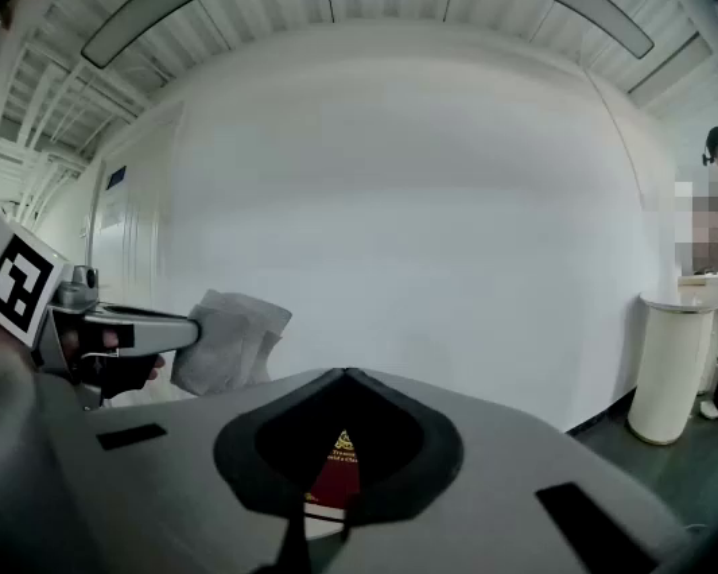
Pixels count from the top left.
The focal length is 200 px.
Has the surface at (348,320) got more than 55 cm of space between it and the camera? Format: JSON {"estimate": true}
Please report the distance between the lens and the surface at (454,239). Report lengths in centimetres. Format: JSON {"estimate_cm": 69.6}
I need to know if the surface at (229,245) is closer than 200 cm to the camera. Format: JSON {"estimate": true}
